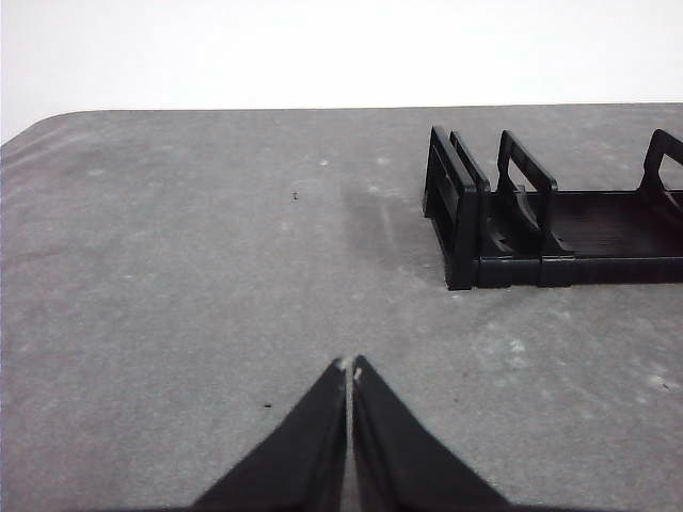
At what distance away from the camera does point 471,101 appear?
718 mm

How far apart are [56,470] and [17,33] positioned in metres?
0.646

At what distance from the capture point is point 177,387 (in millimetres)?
266

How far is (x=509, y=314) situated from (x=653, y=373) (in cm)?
8.5

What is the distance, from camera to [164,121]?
25.72 inches

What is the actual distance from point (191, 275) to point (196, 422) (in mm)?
134

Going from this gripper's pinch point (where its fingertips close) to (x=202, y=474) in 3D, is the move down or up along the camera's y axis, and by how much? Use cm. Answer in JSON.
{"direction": "down", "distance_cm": 7.0}

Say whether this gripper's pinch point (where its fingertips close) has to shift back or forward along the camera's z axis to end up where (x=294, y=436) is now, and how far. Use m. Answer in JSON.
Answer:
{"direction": "back", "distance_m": 0.039}

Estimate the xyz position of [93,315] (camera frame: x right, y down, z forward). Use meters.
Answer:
(-0.167, 0.038, 0.317)

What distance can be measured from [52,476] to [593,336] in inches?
11.88

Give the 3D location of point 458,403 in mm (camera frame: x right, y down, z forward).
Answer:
(57, 78, 257)

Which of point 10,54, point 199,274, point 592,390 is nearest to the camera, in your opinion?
point 592,390

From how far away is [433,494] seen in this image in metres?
0.069

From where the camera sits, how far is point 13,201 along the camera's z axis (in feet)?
1.491

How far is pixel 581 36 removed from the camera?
0.678 metres

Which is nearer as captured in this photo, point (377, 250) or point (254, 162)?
point (377, 250)

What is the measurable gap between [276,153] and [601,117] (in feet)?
1.474

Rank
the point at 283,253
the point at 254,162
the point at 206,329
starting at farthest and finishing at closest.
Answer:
the point at 254,162 > the point at 283,253 > the point at 206,329

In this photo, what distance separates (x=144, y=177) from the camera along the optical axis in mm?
500

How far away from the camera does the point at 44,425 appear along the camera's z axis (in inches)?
9.66

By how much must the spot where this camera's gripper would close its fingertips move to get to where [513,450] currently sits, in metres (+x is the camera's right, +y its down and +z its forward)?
(0.078, 0.064, 0.111)

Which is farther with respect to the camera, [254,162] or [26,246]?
[254,162]

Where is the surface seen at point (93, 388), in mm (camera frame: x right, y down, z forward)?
(-140, 72, 265)

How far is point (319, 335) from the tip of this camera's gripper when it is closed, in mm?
181

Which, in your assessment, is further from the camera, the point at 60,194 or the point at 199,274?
the point at 60,194

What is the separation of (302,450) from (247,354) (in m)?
0.215

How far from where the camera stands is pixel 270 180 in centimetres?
49.6
